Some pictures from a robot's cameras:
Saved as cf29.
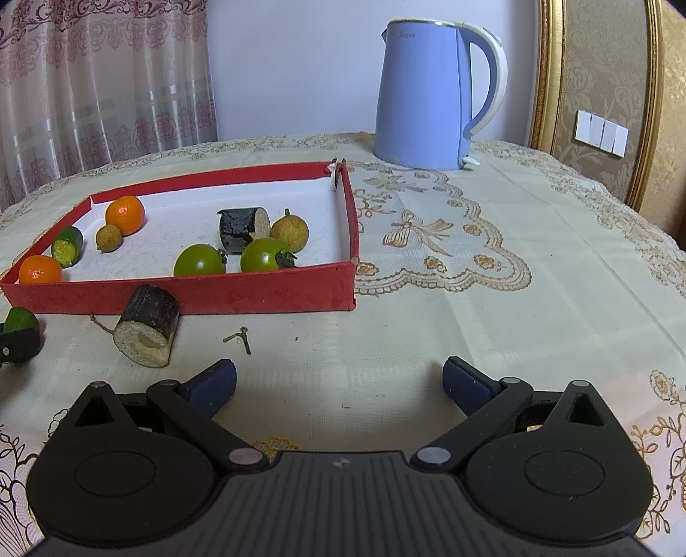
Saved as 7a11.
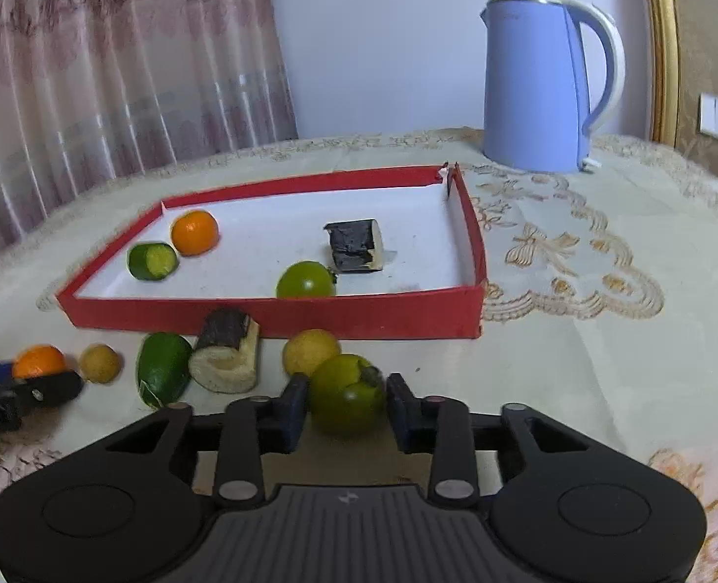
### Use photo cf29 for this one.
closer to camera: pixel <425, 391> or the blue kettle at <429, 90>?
pixel <425, 391>

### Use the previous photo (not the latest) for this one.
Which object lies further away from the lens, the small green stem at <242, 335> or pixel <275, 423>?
small green stem at <242, 335>

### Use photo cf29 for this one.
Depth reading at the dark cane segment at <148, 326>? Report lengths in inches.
5.7

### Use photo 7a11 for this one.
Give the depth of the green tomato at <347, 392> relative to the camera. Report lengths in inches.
4.9

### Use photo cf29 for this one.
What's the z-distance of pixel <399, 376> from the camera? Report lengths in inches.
6.1

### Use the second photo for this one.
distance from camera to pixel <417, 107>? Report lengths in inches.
41.5

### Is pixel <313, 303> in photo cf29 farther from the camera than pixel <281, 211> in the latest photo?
No.

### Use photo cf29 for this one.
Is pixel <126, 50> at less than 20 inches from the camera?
No.

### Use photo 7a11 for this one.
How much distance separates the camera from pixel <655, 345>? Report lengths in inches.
6.5

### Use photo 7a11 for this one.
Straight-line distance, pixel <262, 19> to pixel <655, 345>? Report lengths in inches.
58.2

